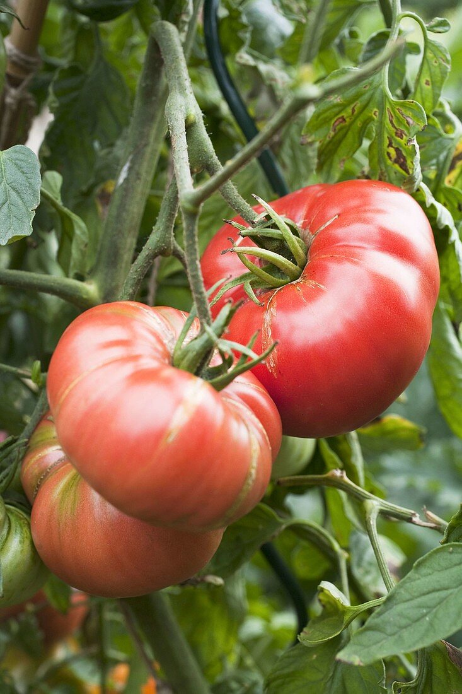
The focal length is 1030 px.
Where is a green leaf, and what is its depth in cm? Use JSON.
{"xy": [84, 123], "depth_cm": 52.8}
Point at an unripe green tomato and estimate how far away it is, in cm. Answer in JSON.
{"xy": [293, 456], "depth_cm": 48.2}
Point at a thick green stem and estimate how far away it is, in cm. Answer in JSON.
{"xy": [133, 177], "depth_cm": 45.8}
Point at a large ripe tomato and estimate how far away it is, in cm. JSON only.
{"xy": [341, 305], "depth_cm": 36.9}
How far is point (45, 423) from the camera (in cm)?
41.4
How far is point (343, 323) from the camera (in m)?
0.37
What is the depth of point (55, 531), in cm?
36.5
